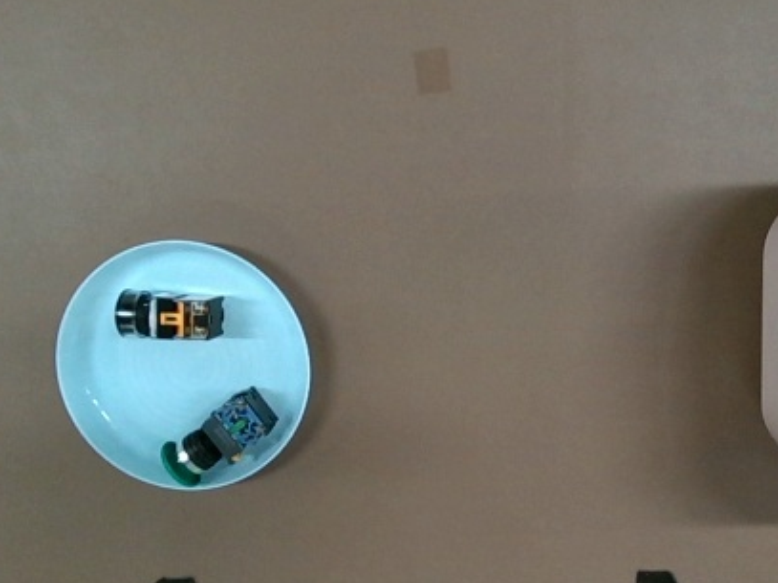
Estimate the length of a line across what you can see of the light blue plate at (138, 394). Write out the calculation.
Actual size ≈ 18.4 cm
Edge pixels: (56, 366), (308, 366)
Apparent size = 308 - 56 = 252 px
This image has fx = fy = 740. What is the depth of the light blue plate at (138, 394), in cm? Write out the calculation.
Distance = focal length × actual size / apparent size = 740 × 18.4 / 252 = 54.0 cm
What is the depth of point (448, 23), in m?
0.516
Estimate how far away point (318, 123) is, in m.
0.528
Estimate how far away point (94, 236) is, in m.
0.542
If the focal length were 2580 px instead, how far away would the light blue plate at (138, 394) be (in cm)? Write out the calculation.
Distance = focal length × actual size / apparent size = 2580 × 18.4 / 252 = 188.4 cm
